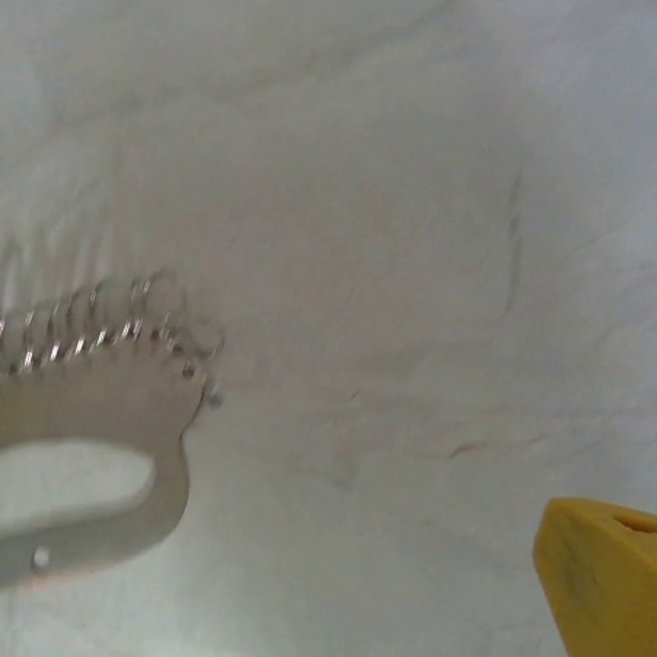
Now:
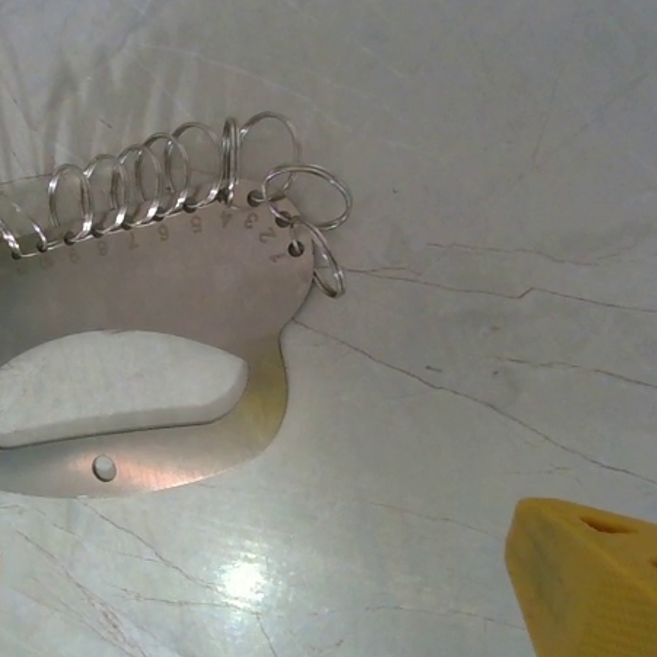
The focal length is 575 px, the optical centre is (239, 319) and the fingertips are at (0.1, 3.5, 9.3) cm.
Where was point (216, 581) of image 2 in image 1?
[137, 653]
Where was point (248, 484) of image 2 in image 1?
[160, 563]
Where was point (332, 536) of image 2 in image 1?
[229, 602]
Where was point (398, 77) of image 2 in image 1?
[255, 245]
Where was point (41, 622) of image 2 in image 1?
out of view
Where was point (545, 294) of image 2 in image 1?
[367, 397]
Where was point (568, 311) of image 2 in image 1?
[383, 407]
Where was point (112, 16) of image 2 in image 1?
[49, 201]
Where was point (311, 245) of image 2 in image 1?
[199, 368]
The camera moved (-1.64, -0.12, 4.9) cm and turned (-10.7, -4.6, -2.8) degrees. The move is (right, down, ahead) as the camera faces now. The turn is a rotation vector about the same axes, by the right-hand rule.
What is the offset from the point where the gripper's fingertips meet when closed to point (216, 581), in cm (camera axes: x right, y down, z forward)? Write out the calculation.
In image 1: (137, 653)
Lens distortion: small
Without the rotation = (137, 653) rotated by (10.7, 4.6, 2.8) degrees = (178, 516)
Shift in y = 516 - 581 = -65 px
Pixels from centre = 516 - 319 = 197 px
Depth = (focal length * move down - pixels from centre * move ahead) / shift = (575 * (-0.12) - 197 * 4.9) / (-65) = (-69 - 965.3) / (-65) = -1034.3 / (-65) = 15.9 cm
Right of the camera = (x - centre x) * depth / focal length = (216 - 239) * 15.9 / 575 = -0.6 cm
Down from the camera = (y - centre y) * depth / focal length = (581 - 319) * 15.9 / 575 = 7.2 cm
From the fingertips = (right, down, depth) - fingertips = (-0.6, 7.2, 15.9) - (0.1, 3.5, 9.3) = (-0.7, 3.7, 6.6) cm
Would closing now pinch that exact spot? no
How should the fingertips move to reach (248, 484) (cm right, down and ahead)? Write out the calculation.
In image 1: (160, 563)
Lens distortion: small
Without the rotation = (160, 563) rotated by (10.7, 4.6, 2.8) degrees = (201, 440)
Shift in x = 201 - 248 = -47 px
Pixels from centre = 201 - 239 = -38 px
Depth = (focal length * move right - pixels from centre * move ahead) / shift = (575 * (-1.64) - (-38) * 4.9) / (-47) = (-943 - (-186.2)) / (-47) = -756.8 / (-47) = 16.1 cm
Right of the camera = (x - centre x) * depth / focal length = (248 - 239) * 16.1 / 575 = 0.3 cm
Down from the camera = (y - centre y) * depth / focal length = (484 - 319) * 16.1 / 575 = 4.6 cm
From the fingertips = (right, down, depth) - fingertips = (0.3, 4.6, 16.1) - (0.1, 3.5, 9.3) = (0.2, 1.1, 6.8) cm
Would closing now pinch that exact spot? no
